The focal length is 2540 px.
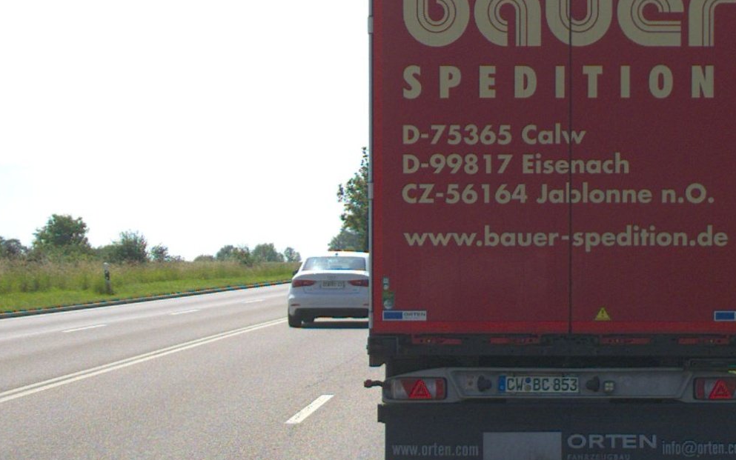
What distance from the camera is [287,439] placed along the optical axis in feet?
63.6

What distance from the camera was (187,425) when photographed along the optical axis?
2113cm

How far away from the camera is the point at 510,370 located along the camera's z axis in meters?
17.7

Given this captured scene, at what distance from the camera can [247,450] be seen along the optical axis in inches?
726

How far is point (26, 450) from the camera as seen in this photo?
18.7 metres

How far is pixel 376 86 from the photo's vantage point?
15.6m

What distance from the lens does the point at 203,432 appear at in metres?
20.1
